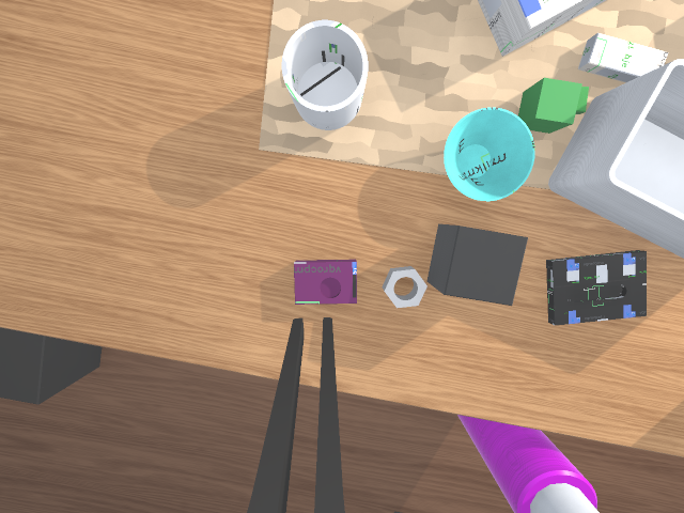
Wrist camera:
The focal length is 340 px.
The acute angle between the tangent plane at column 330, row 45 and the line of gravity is 1°.
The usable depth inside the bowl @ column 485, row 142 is 3 cm.
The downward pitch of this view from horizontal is 83°.
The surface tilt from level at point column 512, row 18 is 90°.
